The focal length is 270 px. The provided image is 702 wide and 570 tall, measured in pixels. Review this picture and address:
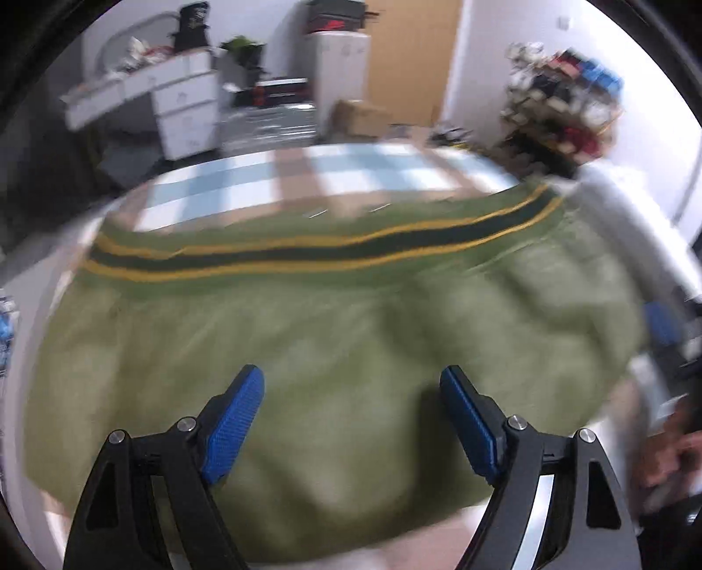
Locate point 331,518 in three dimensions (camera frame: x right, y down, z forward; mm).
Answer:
(-9, 90, 82)

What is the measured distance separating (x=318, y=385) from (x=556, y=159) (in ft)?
4.99

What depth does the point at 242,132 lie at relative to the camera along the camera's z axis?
3.201 feet

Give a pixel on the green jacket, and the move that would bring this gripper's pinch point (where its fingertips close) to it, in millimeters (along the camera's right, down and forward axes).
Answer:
[333, 350], offset (-10, -8, 2)

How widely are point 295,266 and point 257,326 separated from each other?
47 millimetres

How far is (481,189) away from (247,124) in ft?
3.55

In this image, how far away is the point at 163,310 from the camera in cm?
13.6

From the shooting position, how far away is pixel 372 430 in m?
0.11

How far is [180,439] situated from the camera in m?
0.06

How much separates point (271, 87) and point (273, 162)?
2.987ft

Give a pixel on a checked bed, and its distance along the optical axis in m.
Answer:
(351, 170), 0.349 m

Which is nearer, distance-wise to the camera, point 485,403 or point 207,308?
point 485,403

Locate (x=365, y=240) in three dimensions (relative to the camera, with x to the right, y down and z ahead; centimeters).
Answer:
(0.8, -3.8, 17.9)

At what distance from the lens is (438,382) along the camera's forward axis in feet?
0.41

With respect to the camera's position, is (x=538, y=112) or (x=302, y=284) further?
(x=538, y=112)

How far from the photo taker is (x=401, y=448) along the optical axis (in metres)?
0.10

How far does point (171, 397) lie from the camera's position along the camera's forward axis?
10.5cm

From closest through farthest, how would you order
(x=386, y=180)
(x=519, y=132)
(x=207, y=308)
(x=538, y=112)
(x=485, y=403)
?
(x=485, y=403)
(x=207, y=308)
(x=386, y=180)
(x=538, y=112)
(x=519, y=132)

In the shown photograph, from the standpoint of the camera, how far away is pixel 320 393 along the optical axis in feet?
0.38
